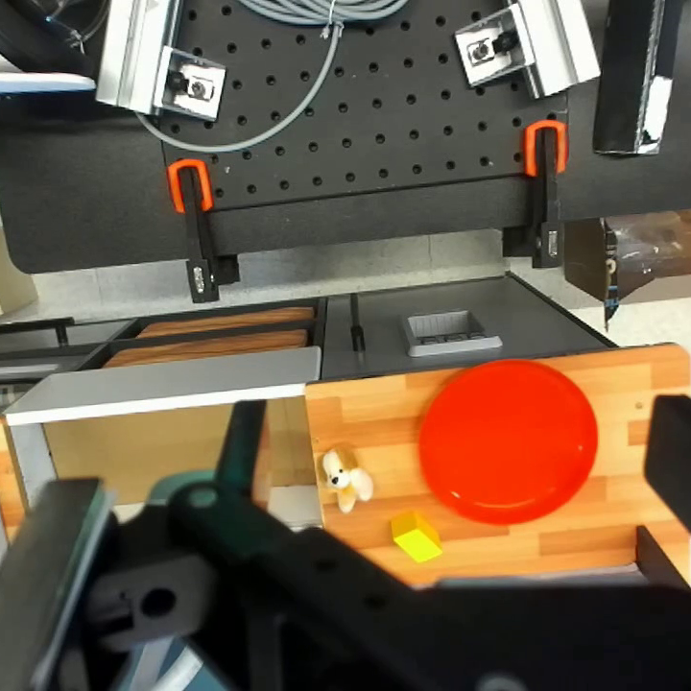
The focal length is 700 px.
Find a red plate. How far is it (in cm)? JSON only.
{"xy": [507, 441], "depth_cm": 72.0}
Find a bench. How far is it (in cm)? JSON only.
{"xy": [626, 383], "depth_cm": 71.3}
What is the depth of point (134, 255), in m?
0.607
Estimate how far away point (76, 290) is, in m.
1.285
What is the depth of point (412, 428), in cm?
73.0
